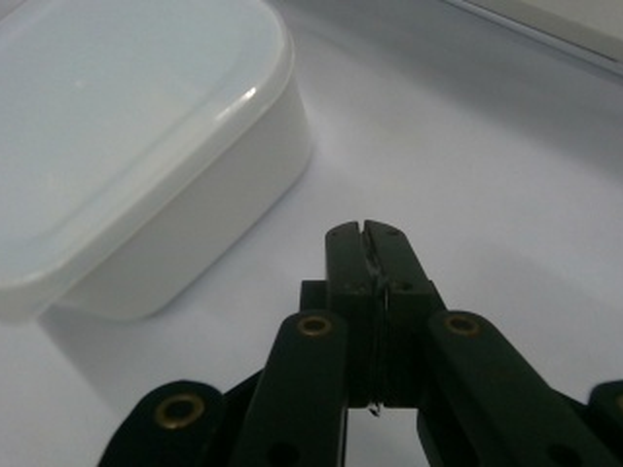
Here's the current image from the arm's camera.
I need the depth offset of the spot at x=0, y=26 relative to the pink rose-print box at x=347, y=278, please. The camera can't see the pink rose-print box from here.
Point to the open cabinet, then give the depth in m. I can't spot any open cabinet.
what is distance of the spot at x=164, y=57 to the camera 0.140 m
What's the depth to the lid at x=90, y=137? 0.133 m
